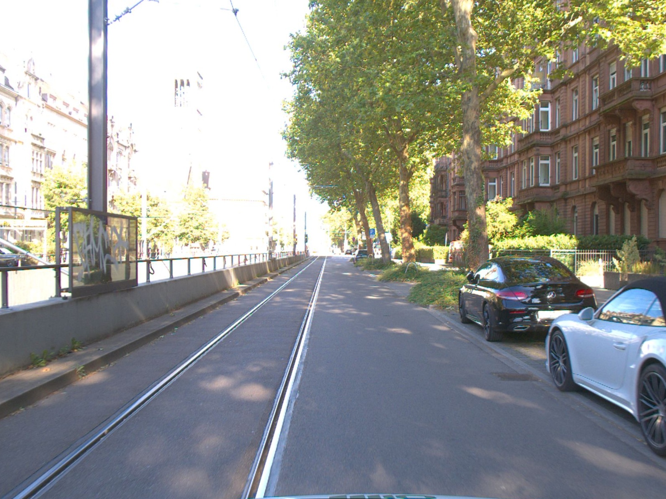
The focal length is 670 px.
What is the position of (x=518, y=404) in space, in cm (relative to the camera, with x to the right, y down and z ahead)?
(192, 153, 693)

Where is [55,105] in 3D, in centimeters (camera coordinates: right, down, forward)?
(-3096, -1533, 7568)

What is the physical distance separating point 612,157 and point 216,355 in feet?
112

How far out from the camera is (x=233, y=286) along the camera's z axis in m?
24.3

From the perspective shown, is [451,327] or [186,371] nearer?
[186,371]

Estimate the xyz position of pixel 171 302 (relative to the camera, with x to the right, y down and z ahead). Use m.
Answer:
(-3.52, 1.10, 14.71)

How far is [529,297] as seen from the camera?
10772 mm

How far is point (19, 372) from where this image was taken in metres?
7.54

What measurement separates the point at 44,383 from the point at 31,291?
20825 mm

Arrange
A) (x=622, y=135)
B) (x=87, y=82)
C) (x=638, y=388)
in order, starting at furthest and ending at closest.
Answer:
(x=622, y=135)
(x=87, y=82)
(x=638, y=388)

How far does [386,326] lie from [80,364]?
6811mm

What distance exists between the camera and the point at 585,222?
4213 cm

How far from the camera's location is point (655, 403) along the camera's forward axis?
214 inches

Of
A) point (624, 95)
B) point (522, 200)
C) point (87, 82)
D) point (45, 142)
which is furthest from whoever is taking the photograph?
point (45, 142)

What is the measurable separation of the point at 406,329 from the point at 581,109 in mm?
34396

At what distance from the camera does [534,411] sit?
665 cm

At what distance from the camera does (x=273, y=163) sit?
1673 inches

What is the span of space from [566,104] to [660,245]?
1601 cm

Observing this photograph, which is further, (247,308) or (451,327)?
(247,308)

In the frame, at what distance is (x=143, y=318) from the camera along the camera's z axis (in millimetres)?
12624

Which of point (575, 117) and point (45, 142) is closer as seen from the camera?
point (575, 117)

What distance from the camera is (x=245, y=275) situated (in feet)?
92.2

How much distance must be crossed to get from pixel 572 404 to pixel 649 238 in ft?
96.6
